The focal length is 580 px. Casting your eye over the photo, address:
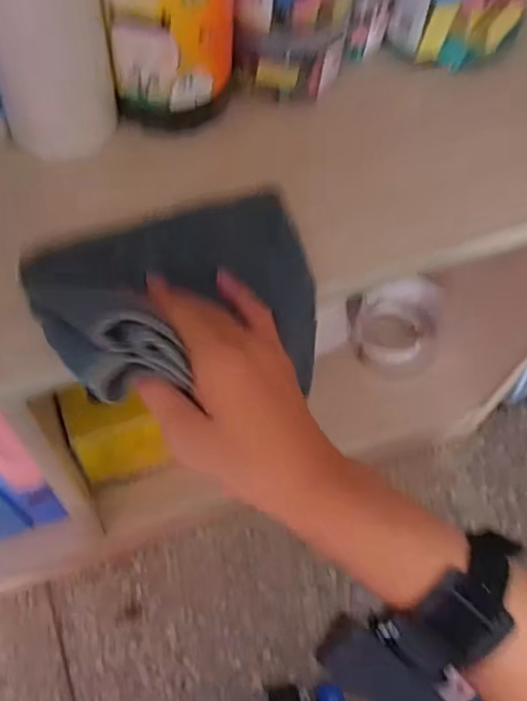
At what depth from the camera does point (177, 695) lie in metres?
0.671

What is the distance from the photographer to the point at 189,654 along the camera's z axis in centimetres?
69.7

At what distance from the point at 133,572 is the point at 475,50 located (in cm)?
67.0

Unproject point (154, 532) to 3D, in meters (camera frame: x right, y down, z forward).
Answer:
(-0.150, 0.248, 0.765)

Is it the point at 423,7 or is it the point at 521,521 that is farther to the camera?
the point at 521,521

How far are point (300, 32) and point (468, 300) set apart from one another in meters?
0.426

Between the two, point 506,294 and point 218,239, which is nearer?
point 218,239

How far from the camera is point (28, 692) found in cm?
64.8

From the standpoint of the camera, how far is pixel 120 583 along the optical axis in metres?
0.723

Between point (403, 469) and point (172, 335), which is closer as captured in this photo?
point (172, 335)

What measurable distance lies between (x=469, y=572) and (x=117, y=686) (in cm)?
56.5

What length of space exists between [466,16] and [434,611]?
0.461m

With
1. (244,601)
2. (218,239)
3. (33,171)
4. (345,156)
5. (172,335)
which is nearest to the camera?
(172,335)

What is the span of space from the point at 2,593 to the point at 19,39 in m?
0.628

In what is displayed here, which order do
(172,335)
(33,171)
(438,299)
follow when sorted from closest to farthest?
(172,335) → (33,171) → (438,299)

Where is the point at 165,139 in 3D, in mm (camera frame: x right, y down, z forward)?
(-85, -176, 493)

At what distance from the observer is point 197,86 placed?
0.452m

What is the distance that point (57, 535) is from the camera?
726 mm

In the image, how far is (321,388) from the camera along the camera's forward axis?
32.41 inches

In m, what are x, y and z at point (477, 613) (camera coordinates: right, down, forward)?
(0.093, 0.118, 0.268)

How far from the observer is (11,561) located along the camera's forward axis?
70.8cm

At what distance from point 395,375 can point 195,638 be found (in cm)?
43.0

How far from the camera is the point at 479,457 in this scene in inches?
34.60
